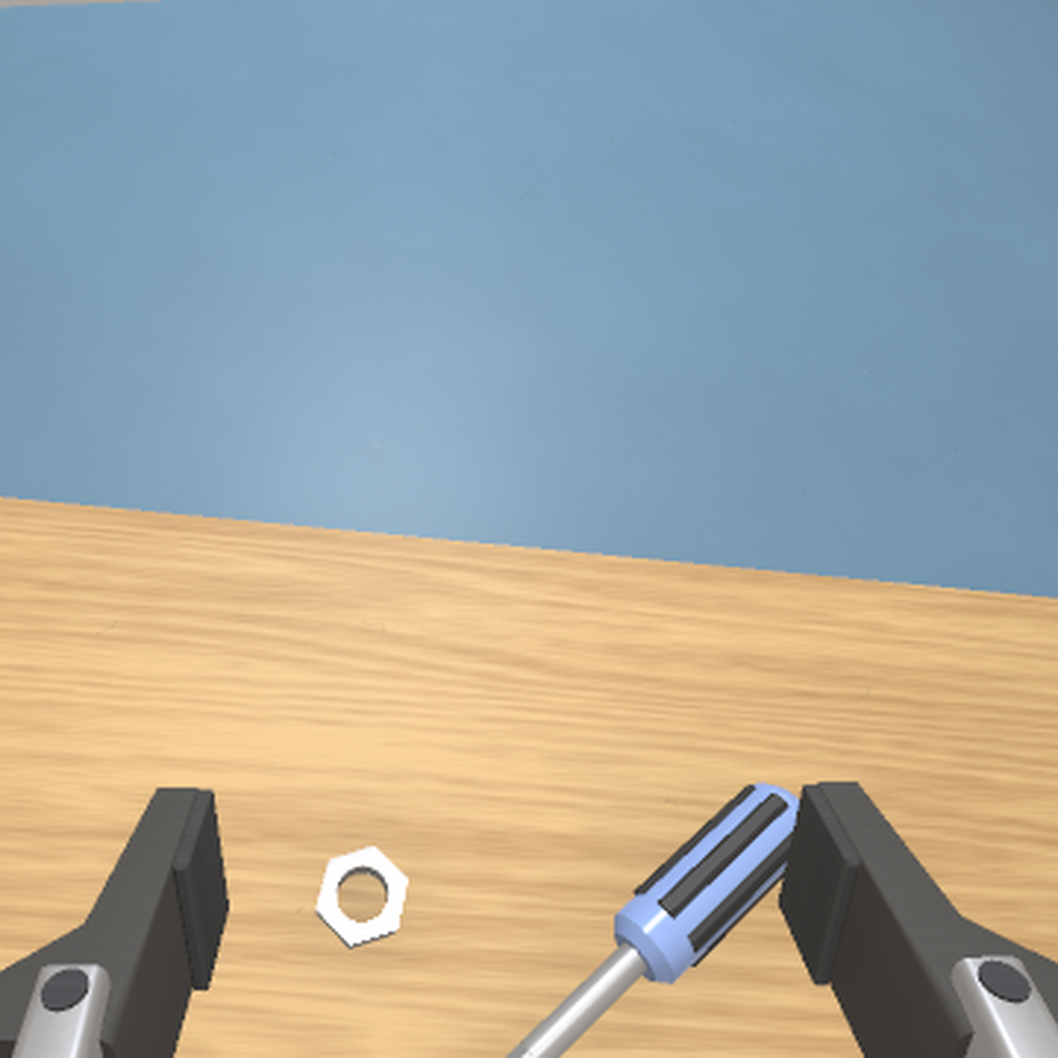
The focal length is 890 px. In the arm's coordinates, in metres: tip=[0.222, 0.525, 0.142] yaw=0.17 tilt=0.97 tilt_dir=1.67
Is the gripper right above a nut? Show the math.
Nut: pixel (351, 868)
Going straight down, the gripper lands at: (434, 935)
Gap right in the picture ≈ -0.020 m
Gap up in the picture ≈ 0.013 m
Picture right, in the arm's axes = (cos(yaw), sin(yaw)) = (cos(0.17), sin(0.17)) = (0.986, 0.169)
Picture up, in the arm's axes = (-sin(yaw), cos(yaw)) = (-0.169, 0.986)
Move = gap right · picture right + gap up · picture up = -0.020 · (0.986, 0.169) + 0.013 · (-0.169, 0.986) = (-0.022, 0.009) m
New position = tip + move = (0.222, 0.525) + (-0.022, 0.009) = (0.200, 0.534) m
Distance to move = √((-0.022)² + 0.009²) = 0.024 m
Lined up (within 0.02 m)? 0.024 ≥ 0.02, so no
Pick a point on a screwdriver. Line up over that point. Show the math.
Screwdriver: pixel (680, 909)
Going straight down, the gripper lands at: (434, 935)
Gap right in the picture ≈ 0.055 m
Gap up in the picture ≈ 0.003 m
Picture right, in the arm's axes = (cos(yaw), sin(yaw)) = (cos(0.17), sin(0.17)) = (0.986, 0.169)
Picture up, in the arm's axes = (-sin(yaw), cos(yaw)) = (-0.169, 0.986)
Move = gap right · picture right + gap up · picture up = 0.055 · (0.986, 0.169) + 0.003 · (-0.169, 0.986) = (0.054, 0.012) m
New position = tip + move = (0.222, 0.525) + (0.054, 0.012) = (0.276, 0.537) m
Distance to move = √(0.054² + 0.012²) = 0.055 m
Lined up to begin with (within 0.02 m)? 0.055 ≥ 0.02, so no
